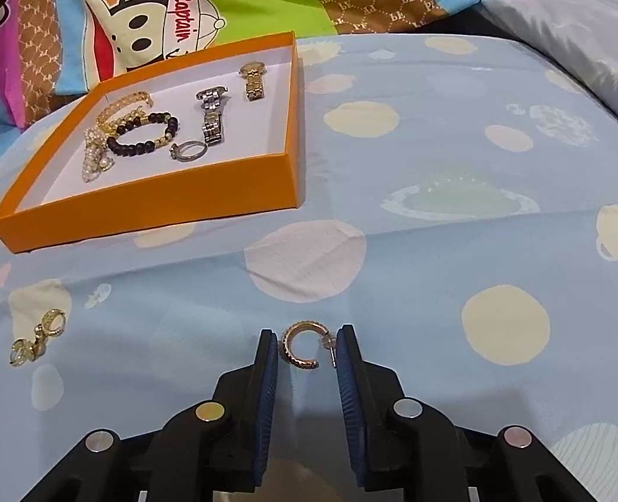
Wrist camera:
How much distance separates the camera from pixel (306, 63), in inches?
11.7
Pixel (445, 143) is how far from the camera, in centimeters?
19.1
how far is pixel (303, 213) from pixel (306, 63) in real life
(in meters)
0.198
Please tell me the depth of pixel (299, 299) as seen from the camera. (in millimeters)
141
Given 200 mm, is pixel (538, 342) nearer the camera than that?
yep
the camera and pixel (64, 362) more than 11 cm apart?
yep
